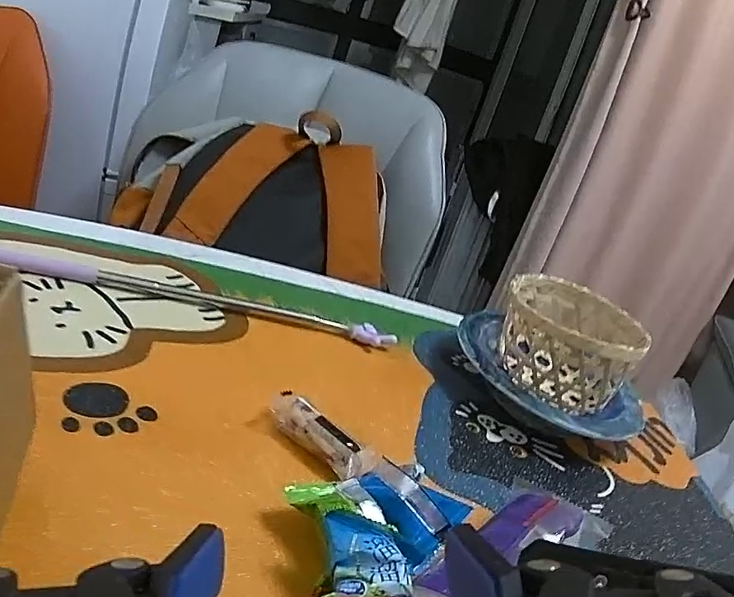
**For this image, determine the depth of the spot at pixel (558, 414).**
Estimated at 39.0cm.

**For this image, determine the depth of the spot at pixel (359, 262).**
Estimated at 74.3cm.

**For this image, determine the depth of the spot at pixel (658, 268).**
Estimated at 173.9cm.

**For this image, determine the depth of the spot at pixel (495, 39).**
Estimated at 307.9cm.

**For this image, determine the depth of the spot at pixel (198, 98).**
Estimated at 85.3cm.

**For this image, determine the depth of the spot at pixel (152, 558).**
Estimated at 22.8cm.

